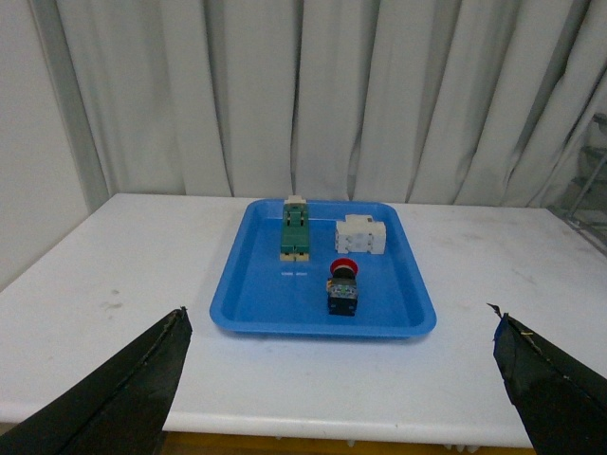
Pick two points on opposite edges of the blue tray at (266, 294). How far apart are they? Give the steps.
Actual size ~ 25.8 cm
Opposite edges: (225, 265), (419, 271)
Size in pixels = sqrt((419 - 225)**2 + (271 - 265)**2) = 194 px
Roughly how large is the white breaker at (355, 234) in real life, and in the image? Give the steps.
Actual size ~ 7.5 cm
Opposite edges: (336, 234), (385, 234)
Size in pixels = 385 - 336 = 49 px
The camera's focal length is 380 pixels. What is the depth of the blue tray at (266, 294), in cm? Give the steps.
Depth = focal length * actual size / size in pixels = 380 * 25.8 / 194 = 50.5 cm
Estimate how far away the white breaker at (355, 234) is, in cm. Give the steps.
Depth = focal length * actual size / size in pixels = 380 * 7.5 / 49 = 58.2 cm
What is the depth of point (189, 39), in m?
0.579
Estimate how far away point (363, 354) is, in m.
0.421
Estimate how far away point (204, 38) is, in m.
0.579
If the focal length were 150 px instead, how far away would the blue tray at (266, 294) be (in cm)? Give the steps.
Depth = focal length * actual size / size in pixels = 150 * 25.8 / 194 = 19.9 cm
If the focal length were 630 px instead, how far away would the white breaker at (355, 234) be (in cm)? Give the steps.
Depth = focal length * actual size / size in pixels = 630 * 7.5 / 49 = 96.4 cm
